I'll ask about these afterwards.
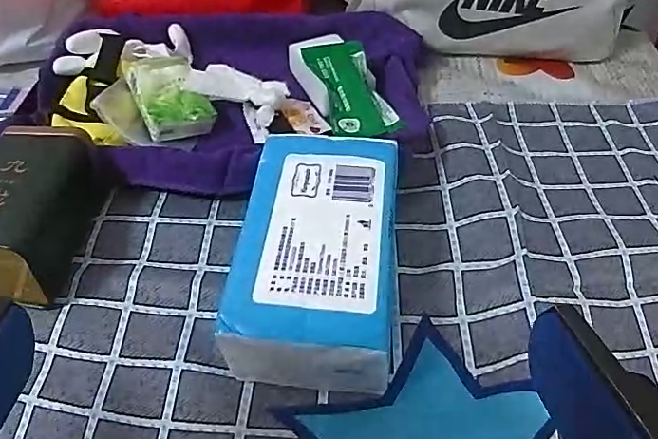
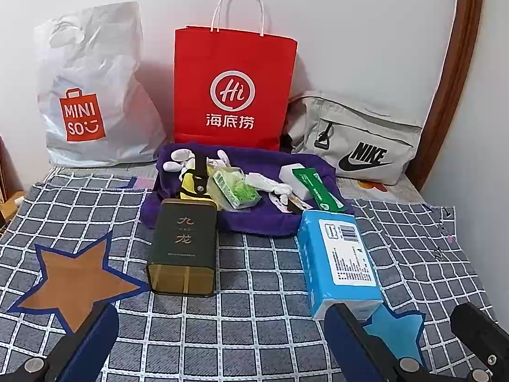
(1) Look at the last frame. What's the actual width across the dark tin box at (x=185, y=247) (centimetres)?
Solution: 7.6
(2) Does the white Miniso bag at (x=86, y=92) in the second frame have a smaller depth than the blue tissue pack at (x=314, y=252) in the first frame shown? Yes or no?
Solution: No
